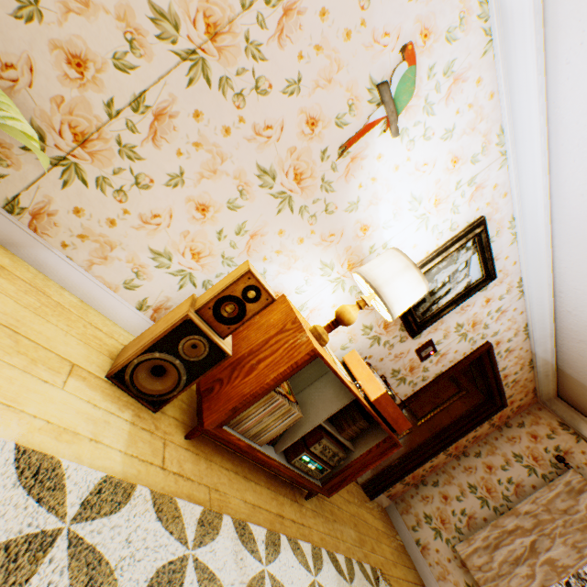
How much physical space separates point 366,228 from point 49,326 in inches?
78.9

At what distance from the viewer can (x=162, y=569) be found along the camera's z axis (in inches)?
45.2

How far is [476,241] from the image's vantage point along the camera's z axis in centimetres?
253

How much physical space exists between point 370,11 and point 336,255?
1373 millimetres

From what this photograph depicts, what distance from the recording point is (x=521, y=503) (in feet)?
12.9

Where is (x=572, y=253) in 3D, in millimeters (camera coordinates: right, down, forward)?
(2474, -353, 2600)

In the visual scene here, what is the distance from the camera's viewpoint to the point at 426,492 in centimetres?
463

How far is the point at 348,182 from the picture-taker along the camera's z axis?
1.96 meters

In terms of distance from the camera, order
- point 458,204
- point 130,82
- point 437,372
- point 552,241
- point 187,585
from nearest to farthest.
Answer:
point 187,585, point 130,82, point 458,204, point 552,241, point 437,372

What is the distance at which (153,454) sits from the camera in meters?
1.51

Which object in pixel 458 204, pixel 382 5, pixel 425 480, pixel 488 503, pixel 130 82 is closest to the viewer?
pixel 130 82

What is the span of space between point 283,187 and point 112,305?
1322 millimetres

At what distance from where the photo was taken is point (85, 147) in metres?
1.46

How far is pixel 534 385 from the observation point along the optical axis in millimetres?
4352

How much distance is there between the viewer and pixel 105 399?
1473 mm

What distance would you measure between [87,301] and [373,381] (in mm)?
2052

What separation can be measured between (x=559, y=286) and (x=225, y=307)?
3.37 metres

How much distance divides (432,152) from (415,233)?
0.58m

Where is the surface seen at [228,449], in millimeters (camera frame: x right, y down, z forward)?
(-463, 1121, 2104)

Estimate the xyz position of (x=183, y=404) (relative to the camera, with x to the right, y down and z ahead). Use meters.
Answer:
(-0.75, 0.75, 2.00)

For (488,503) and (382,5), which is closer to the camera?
(382,5)

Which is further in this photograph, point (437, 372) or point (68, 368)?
point (437, 372)

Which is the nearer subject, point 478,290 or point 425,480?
point 478,290
